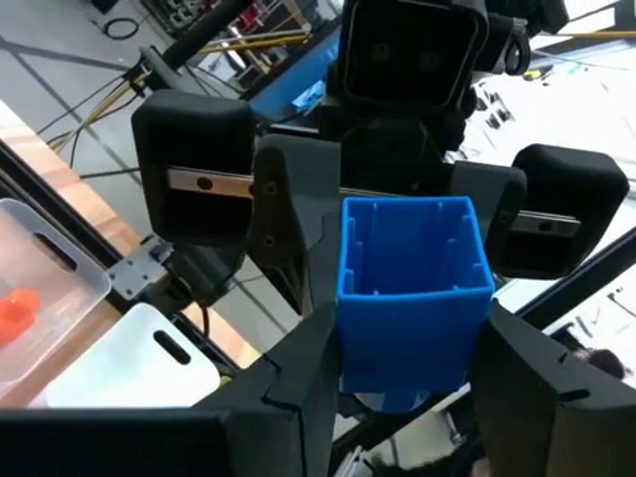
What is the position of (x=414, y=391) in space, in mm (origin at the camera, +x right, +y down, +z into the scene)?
(24, 38, 103)

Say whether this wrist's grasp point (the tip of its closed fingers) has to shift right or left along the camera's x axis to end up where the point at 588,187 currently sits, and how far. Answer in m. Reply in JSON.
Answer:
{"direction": "right", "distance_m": 0.084}

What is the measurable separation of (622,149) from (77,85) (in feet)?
14.002

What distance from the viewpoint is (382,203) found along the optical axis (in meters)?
0.102

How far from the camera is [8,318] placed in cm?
42.8

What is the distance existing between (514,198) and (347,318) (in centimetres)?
9.4

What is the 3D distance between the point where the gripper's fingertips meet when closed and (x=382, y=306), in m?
0.025

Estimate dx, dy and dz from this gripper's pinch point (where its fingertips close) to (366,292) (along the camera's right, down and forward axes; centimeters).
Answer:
(-0.8, -0.6, 0.5)

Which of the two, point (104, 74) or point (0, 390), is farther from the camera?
point (104, 74)

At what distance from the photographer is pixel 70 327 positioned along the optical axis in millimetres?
519

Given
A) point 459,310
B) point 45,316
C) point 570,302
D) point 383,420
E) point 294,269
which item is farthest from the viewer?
point 383,420

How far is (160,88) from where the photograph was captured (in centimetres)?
107.1

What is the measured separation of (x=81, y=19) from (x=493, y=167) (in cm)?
476.8

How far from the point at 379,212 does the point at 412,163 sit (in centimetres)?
7.1

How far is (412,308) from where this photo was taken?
8.5 centimetres

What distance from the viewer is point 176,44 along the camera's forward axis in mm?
1090

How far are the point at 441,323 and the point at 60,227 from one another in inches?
25.62

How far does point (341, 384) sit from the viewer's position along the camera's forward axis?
0.340 ft

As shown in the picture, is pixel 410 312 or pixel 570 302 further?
pixel 570 302

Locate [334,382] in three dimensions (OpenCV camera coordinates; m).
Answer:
(0.004, 0.030, 0.088)

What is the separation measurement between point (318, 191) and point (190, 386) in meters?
0.434

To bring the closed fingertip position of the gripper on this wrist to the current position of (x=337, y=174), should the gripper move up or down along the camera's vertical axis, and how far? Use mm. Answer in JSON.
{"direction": "up", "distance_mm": 42}

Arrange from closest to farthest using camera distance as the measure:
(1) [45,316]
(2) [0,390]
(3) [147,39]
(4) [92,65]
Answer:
(2) [0,390] → (1) [45,316] → (4) [92,65] → (3) [147,39]

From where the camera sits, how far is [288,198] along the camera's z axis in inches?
5.67

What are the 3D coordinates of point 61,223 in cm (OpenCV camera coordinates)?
(-35.3, -2.1, 62.8)

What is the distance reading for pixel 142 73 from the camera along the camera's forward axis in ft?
3.691

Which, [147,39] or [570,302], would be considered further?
[147,39]
